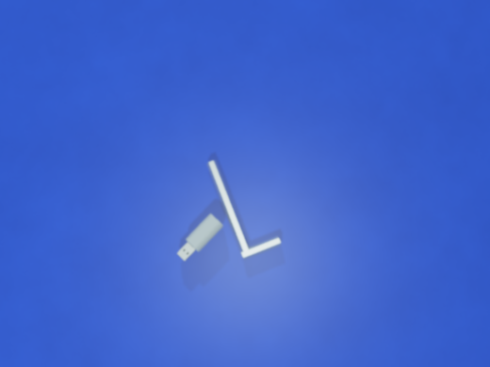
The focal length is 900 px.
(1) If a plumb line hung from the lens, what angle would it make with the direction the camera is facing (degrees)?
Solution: 7 deg
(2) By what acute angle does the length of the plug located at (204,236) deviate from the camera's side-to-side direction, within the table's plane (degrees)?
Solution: 46 deg
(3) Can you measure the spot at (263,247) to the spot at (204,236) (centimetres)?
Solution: 4 cm
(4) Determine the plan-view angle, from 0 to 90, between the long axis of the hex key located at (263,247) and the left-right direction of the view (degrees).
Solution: 68 deg
